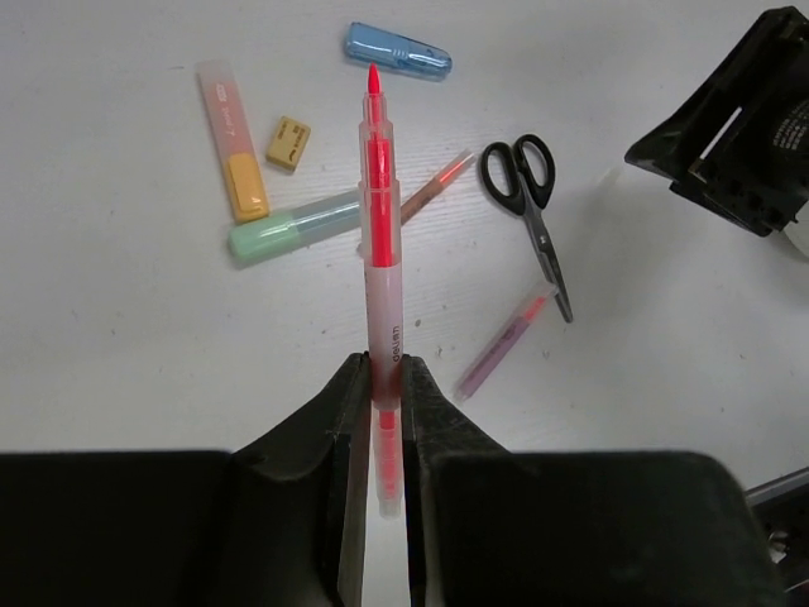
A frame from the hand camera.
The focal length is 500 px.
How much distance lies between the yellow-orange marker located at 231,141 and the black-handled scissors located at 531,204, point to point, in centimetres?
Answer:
23.4 cm
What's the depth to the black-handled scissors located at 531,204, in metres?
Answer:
0.403 m
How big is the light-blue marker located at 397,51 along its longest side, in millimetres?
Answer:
87 mm
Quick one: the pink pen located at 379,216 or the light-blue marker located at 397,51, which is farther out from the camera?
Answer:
the light-blue marker
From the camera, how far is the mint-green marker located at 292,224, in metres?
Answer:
0.342 m
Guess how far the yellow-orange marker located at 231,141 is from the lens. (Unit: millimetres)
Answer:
346 mm
